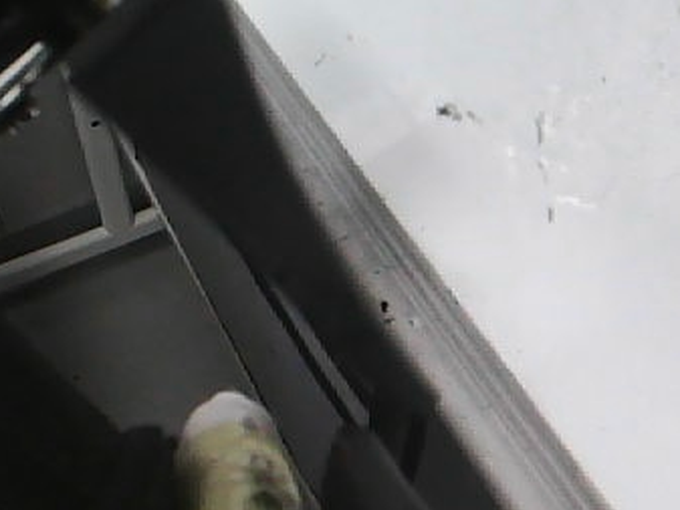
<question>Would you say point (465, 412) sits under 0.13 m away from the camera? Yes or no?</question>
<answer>no</answer>
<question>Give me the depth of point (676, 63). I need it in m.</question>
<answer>0.225 m</answer>
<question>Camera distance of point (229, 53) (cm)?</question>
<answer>14.4 cm</answer>
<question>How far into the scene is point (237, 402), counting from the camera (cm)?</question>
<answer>11.3 cm</answer>
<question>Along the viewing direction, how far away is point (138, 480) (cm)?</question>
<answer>9.6 cm</answer>
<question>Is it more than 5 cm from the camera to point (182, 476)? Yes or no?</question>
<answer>yes</answer>
